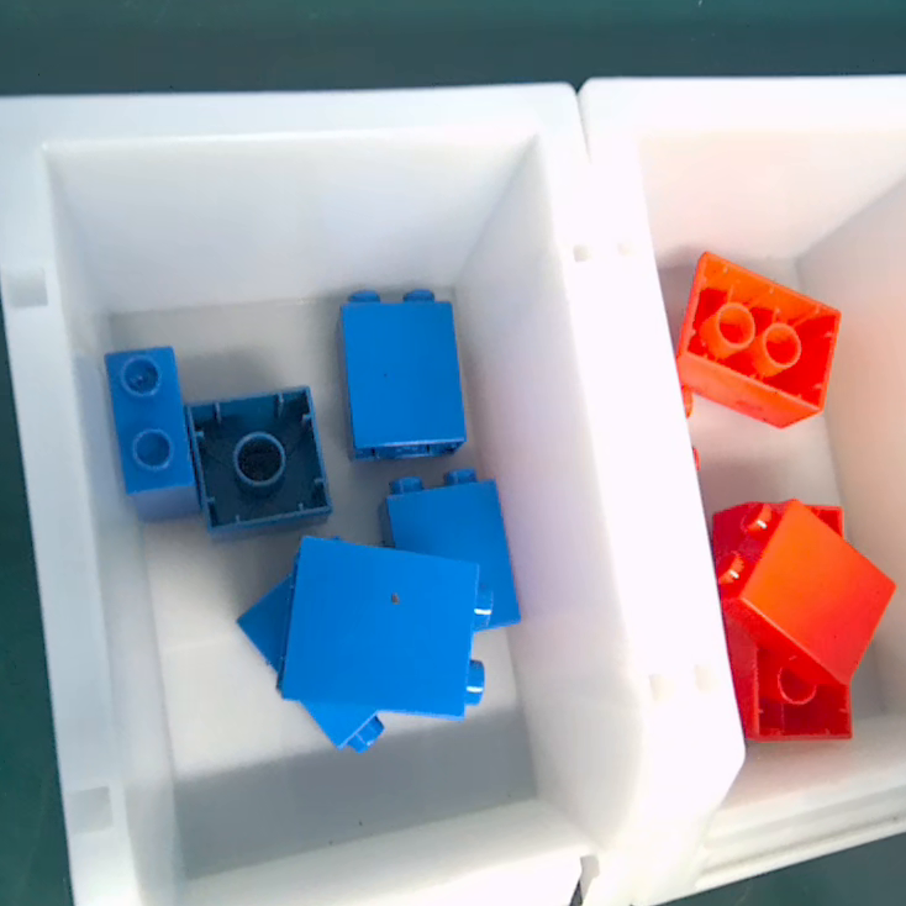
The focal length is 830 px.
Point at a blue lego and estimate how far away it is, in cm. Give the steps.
Pixel: (393, 335)
Opposite edges: (397, 302), (410, 457)
Apparent size = √((410 - 397)² + (457 - 302)²) = 156 px
Physical size ≈ 4.1 cm
Depth = focal length × physical size / apparent size = 830 × 4.1 / 156 = 21.8 cm
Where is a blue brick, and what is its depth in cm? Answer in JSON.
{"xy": [449, 520], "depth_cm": 22.8}
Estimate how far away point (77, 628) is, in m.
0.147
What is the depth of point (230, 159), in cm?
17.1
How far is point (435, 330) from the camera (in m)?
0.233
